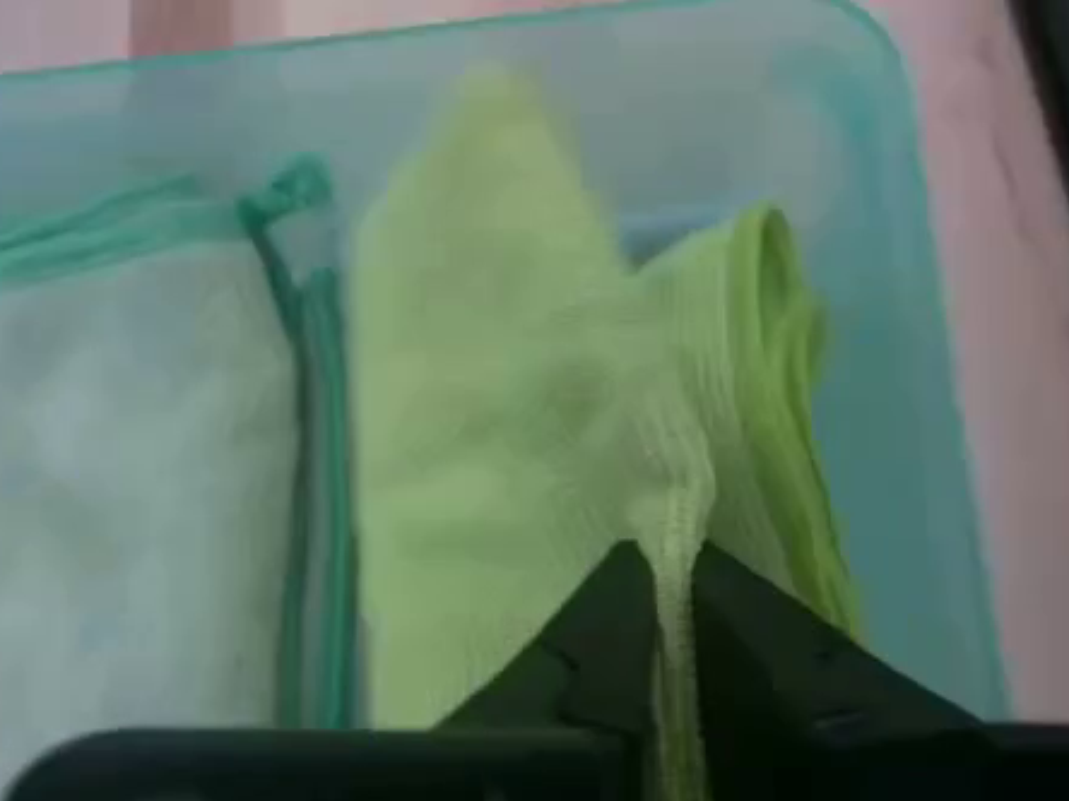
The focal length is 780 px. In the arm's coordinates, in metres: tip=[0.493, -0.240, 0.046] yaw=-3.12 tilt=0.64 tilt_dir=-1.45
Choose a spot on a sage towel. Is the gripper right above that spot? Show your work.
Sage towel: at (54, 527)
Spot straight below the gripper: (657, 566)
Error right in the picture ≈ -0.109 m
Error up in the picture ≈ 0.010 m
Picture right, in the arm's axes = (cos(yaw), sin(yaw)) = (cos(-3.12), sin(-3.12)) = (-1.000, -0.022)
Picture up, in the arm's axes = (-sin(yaw), cos(yaw)) = (0.022, -1.000)
Move = error right · picture right + error up · picture up = -0.109 · (-1.000, -0.022) + 0.010 · (0.022, -1.000) = (0.109, -0.008) m
Target = tip + move = (0.493, -0.240) + (0.109, -0.008) = (0.602, -0.248) m
Distance to move = √(0.109² + (-0.008)²) = 0.109 m
Lined up (within 0.02 m)? 0.109 ≥ 0.02, so no
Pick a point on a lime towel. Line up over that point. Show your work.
Lime towel: at (506, 455)
Spot straight below the gripper: (657, 566)
Error right in the picture ≈ -0.022 m
Error up in the picture ≈ 0.016 m
Picture right, in the arm's axes = (cos(yaw), sin(yaw)) = (cos(-3.12), sin(-3.12)) = (-1.000, -0.022)
Picture up, in the arm's axes = (-sin(yaw), cos(yaw)) = (0.022, -1.000)
Move = error right · picture right + error up · picture up = -0.022 · (-1.000, -0.022) + 0.016 · (0.022, -1.000) = (0.022, -0.016) m
Target = tip + move = (0.493, -0.240) + (0.022, -0.016) = (0.515, -0.256) m
Distance to move = √(0.022² + (-0.016)²) = 0.027 m
Already lined up (within 0.02 m)? 0.027 ≥ 0.02, so no
